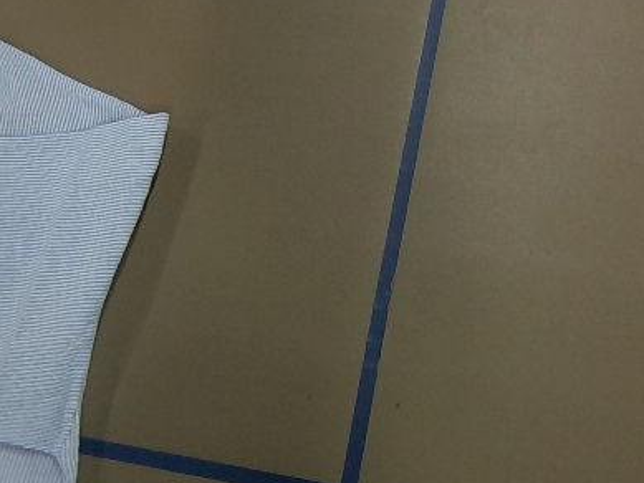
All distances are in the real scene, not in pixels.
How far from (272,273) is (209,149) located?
9.7 cm

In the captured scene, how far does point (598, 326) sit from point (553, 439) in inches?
2.96

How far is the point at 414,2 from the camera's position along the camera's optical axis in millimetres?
539

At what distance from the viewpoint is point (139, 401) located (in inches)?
18.94

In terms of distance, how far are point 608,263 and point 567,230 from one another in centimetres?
3.3

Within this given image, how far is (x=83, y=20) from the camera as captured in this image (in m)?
0.551

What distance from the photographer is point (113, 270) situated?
19.65 inches

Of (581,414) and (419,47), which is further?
(419,47)

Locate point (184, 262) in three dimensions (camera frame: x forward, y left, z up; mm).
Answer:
(501, 89, -13)

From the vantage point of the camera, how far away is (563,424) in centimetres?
46.0

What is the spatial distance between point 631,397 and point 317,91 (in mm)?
284

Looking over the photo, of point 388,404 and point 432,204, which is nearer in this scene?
point 388,404

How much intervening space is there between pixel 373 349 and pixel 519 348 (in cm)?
9.1

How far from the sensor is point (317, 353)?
480 millimetres

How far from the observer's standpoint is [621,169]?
0.498m

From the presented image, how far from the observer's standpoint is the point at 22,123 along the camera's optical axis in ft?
1.749

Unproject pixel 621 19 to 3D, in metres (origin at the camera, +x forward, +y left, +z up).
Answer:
(0.525, -0.211, 0.157)

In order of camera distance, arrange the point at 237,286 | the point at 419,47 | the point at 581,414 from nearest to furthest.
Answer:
the point at 581,414
the point at 237,286
the point at 419,47

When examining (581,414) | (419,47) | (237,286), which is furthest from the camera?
(419,47)

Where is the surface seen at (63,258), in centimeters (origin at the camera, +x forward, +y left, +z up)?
(50.5, 16.7, -1.1)

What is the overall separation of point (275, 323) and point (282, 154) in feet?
0.374

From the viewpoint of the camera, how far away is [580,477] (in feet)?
1.482

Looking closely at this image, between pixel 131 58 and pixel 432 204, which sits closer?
pixel 432 204
